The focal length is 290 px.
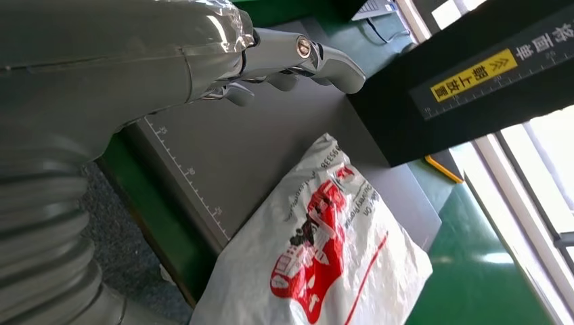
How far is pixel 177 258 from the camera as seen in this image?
10.69 inches

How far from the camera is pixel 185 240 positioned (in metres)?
0.28

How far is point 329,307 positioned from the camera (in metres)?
0.24

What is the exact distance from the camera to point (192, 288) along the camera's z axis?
0.27 m
